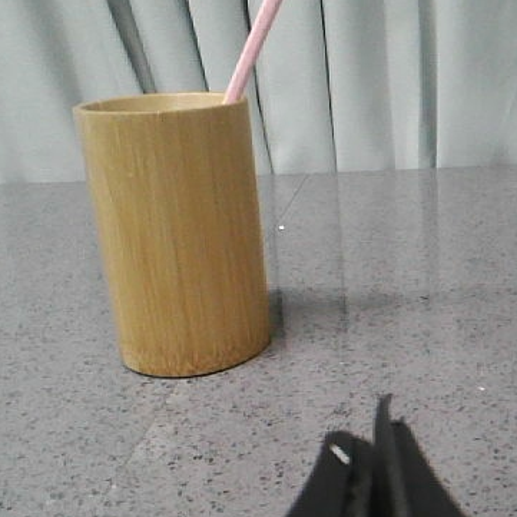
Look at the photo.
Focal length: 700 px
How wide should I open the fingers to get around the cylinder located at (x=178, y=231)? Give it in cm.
7.7
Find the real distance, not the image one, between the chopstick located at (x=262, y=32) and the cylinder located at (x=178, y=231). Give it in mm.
100
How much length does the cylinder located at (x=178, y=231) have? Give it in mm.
149
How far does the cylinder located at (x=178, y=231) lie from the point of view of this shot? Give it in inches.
12.9
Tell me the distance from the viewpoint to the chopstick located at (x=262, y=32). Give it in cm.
32.9
